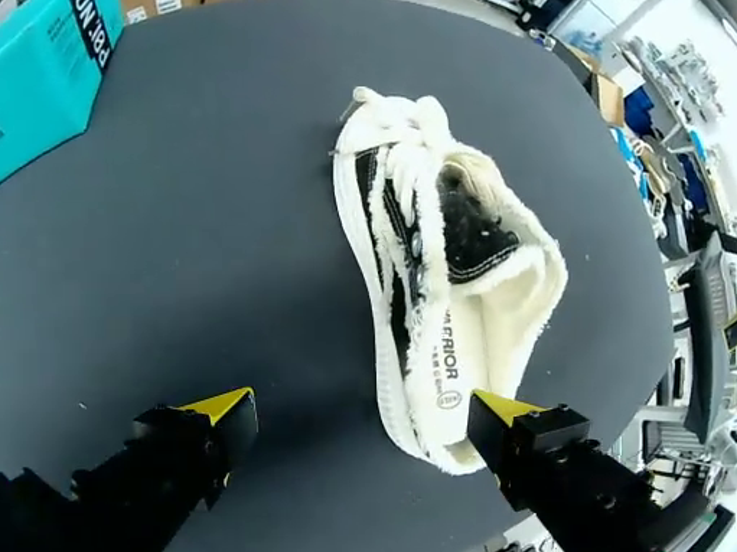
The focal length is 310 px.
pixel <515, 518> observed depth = 20cm
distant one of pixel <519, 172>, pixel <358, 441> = pixel <519, 172>
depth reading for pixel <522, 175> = 28cm
